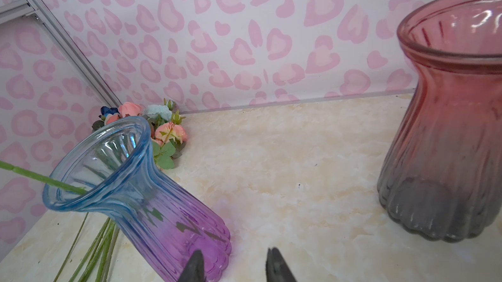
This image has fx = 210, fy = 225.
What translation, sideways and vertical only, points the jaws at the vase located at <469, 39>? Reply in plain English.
Move 19.0 centimetres to the right and 7.8 centimetres up to align with the vase located at <469, 39>.
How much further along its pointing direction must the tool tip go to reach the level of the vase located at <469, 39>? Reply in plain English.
12.1 centimetres in the pointing direction.
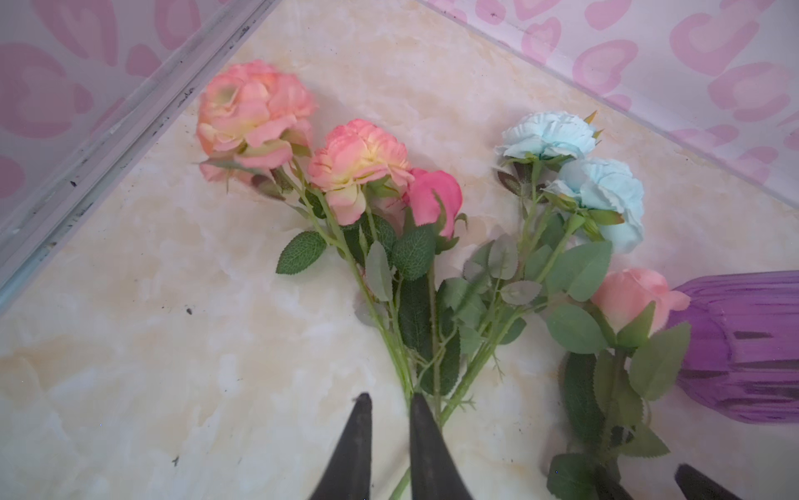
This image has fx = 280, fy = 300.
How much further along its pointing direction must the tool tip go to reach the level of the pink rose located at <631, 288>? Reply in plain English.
10.8 centimetres in the pointing direction.
